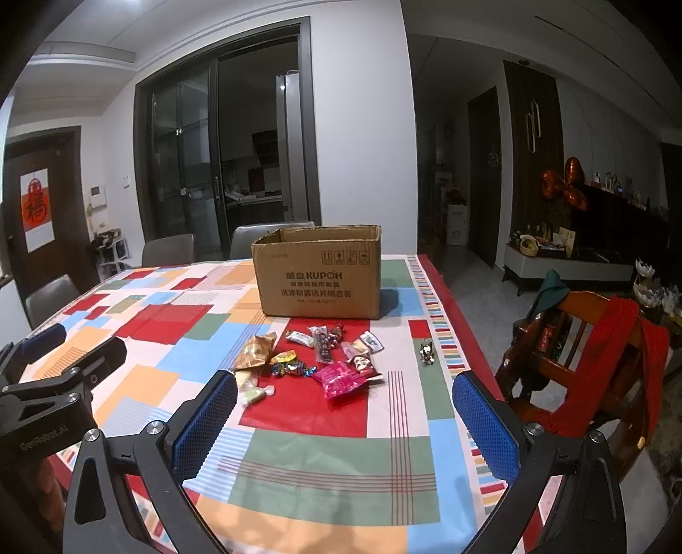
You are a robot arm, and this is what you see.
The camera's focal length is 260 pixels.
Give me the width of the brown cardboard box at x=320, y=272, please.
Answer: 230 mm
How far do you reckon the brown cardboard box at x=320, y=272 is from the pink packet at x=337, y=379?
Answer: 203 mm
